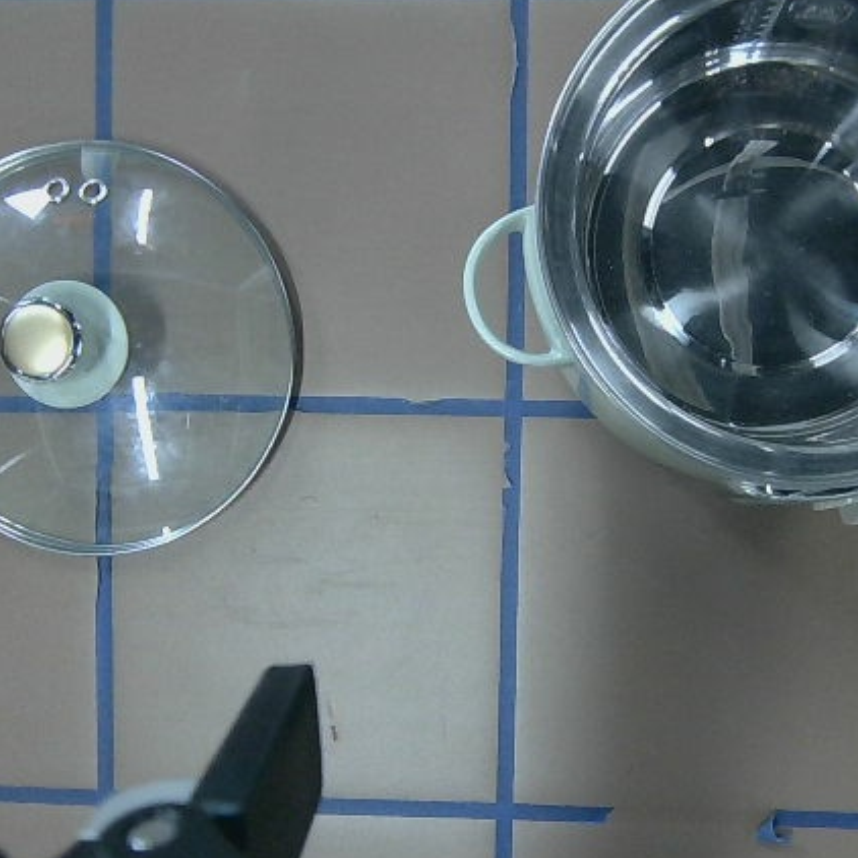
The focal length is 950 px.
- Distance from the end of the fingers to the pot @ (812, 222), please. Report lengths in centimetres. Return JSON.
- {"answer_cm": 39.5}
